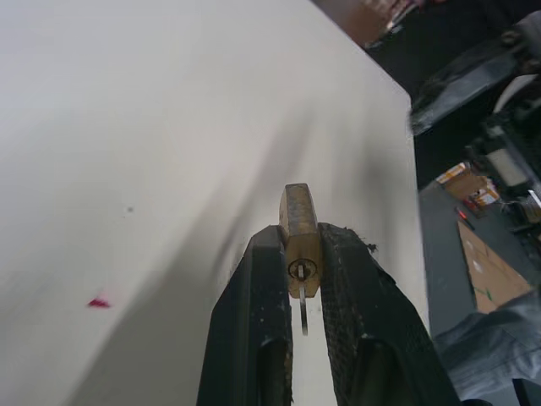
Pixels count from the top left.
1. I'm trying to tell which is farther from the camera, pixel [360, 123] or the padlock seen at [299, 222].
pixel [360, 123]
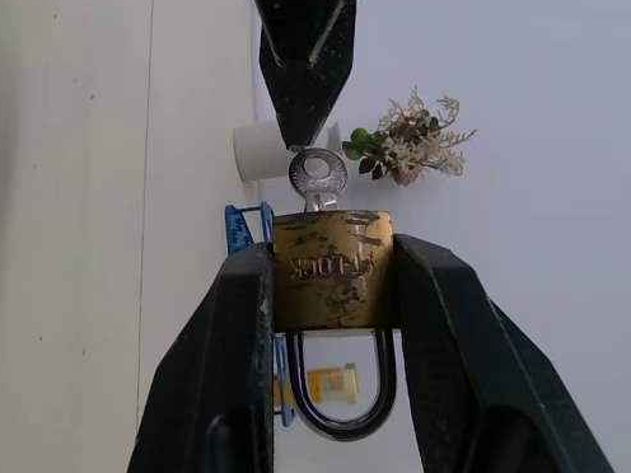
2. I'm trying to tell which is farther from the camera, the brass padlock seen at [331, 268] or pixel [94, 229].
pixel [94, 229]
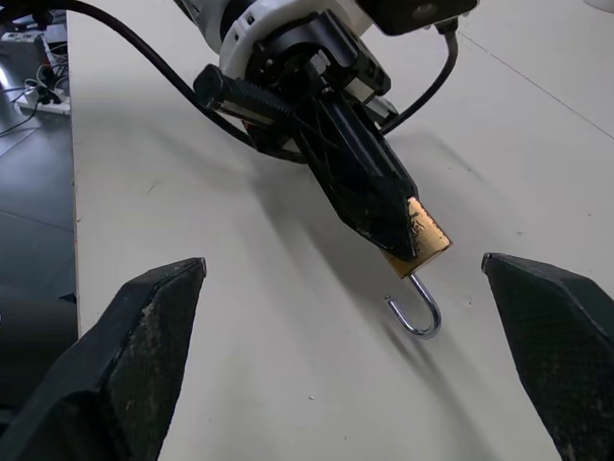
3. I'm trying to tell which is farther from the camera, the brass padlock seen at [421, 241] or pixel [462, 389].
pixel [462, 389]
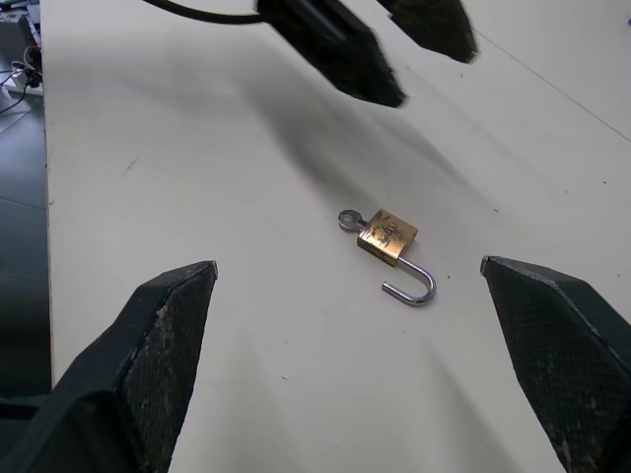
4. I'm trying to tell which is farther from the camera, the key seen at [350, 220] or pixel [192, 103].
pixel [192, 103]
